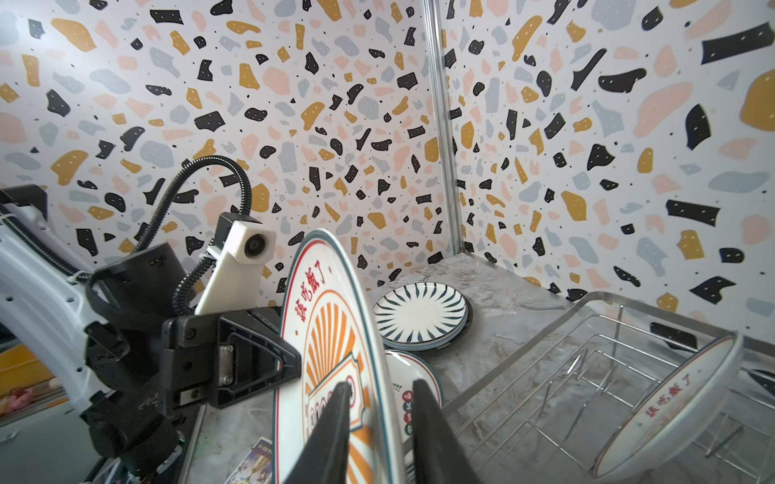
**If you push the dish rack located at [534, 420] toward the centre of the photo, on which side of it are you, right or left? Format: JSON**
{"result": "right"}

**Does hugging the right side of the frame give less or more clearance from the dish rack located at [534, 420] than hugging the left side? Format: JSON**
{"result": "less"}

